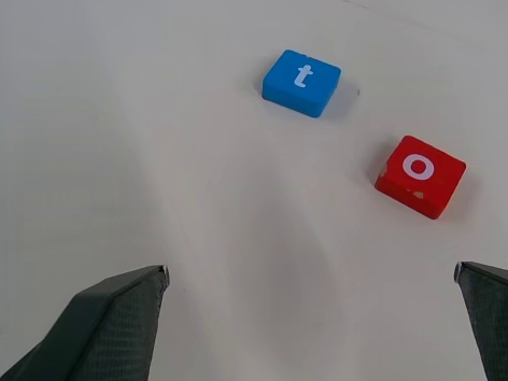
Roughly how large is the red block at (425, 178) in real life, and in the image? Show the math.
Physical size ≈ 3.1 cm
Edges: (388, 159), (452, 193)
Size in pixels = √((452 − 388)² + (193 − 159)²) = 72 px
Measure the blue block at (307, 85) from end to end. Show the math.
Physical size ≈ 3.2 cm
Edges: (269, 71), (331, 94)
Size in pixels = √((331 − 269)² + (94 − 71)²) = 66 px
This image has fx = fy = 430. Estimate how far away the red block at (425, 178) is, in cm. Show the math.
Depth = focal length × physical size ÷ size in pixels = 430 × 3.1 ÷ 72 = 18.5 cm
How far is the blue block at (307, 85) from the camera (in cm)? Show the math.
Depth = focal length × physical size ÷ size in pixels = 430 × 3.2 ÷ 66 = 20.8 cm
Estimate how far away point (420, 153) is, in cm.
18.9
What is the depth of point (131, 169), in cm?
17.9
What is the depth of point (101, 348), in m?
0.07
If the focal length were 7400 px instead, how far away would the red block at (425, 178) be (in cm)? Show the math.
Depth = focal length × physical size ÷ size in pixels = 7400 × 3.1 ÷ 72 = 318.6 cm
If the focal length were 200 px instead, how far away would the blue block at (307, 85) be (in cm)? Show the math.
Depth = focal length × physical size ÷ size in pixels = 200 × 3.2 ÷ 66 = 9.7 cm
